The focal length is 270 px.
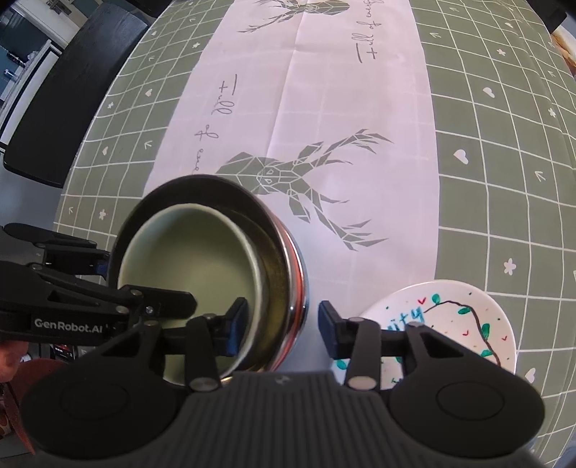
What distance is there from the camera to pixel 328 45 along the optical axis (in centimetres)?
25.5

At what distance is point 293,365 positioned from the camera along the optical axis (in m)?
0.20

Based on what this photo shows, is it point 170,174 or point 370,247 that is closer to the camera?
point 370,247

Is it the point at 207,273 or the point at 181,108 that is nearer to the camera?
the point at 207,273

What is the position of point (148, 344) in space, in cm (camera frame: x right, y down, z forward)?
(-4.2, 3.2, 7.2)

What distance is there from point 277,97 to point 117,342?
26.6 centimetres

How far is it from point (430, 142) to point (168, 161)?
0.894 ft

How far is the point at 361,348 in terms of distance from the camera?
0.07 metres

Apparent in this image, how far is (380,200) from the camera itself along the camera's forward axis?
8.22 inches

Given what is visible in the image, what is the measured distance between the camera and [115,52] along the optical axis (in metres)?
0.38

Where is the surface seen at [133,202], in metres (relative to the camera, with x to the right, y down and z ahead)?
(-0.177, -0.048, 0.280)

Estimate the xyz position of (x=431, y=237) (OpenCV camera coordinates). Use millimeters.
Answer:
(118, -4, 192)

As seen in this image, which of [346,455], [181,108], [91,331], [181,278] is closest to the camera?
[346,455]

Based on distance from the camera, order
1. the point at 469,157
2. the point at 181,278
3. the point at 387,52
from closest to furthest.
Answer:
the point at 181,278 → the point at 469,157 → the point at 387,52

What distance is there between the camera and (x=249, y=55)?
0.927 ft

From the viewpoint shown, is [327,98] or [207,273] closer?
[207,273]

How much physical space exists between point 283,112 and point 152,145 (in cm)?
16.8

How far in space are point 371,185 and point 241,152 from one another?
5.01 inches

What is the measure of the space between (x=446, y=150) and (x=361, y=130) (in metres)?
0.08

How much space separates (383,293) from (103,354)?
7.33 inches

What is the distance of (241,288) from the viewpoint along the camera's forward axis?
144 mm

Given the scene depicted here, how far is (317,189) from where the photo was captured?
224 millimetres

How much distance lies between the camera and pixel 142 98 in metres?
0.32
